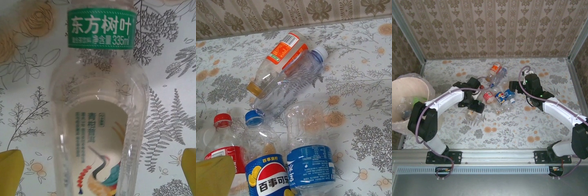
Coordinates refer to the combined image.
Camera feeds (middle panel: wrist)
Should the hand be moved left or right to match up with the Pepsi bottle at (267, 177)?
Left.
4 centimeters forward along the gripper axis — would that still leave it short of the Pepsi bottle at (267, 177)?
Yes.
